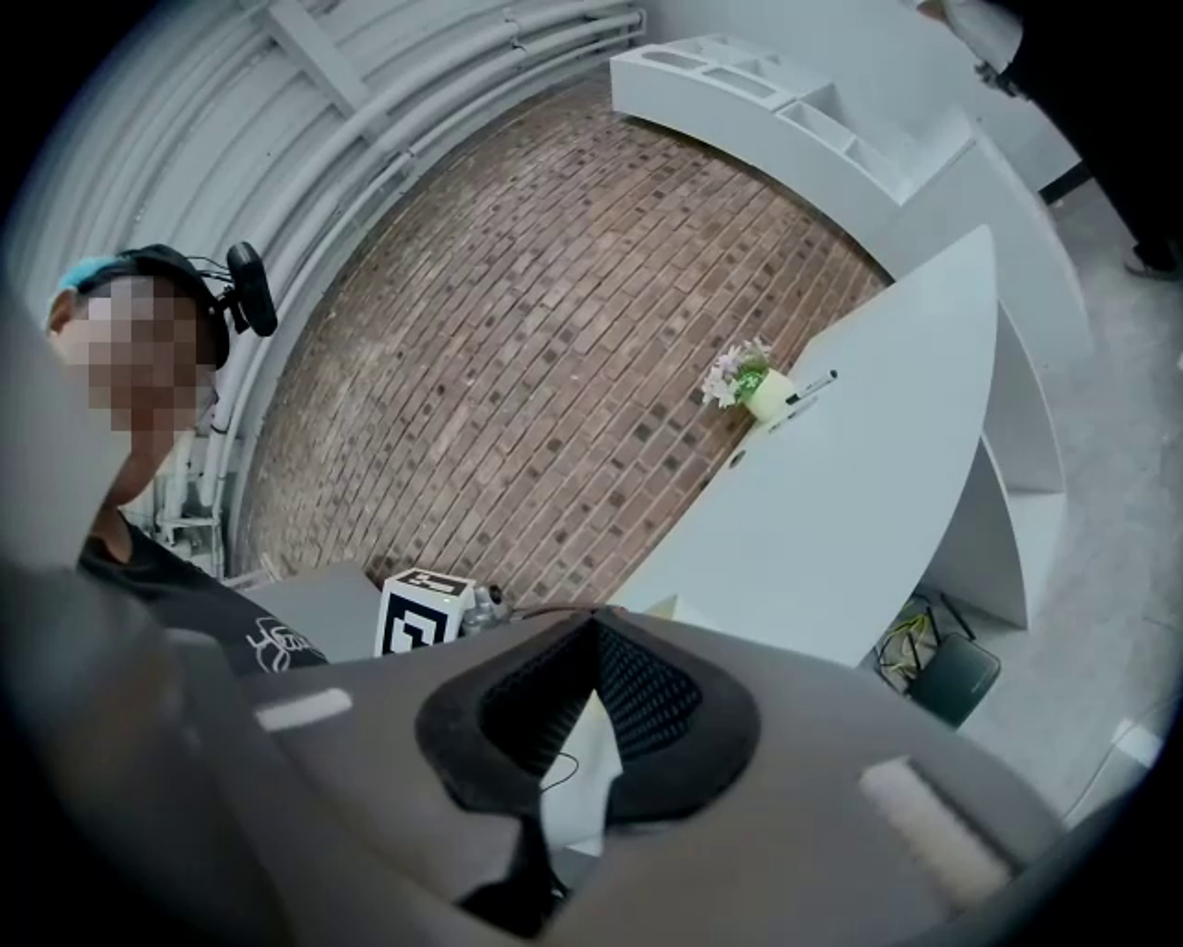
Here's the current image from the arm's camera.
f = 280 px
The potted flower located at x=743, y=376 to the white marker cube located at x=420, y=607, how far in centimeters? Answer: 71 cm
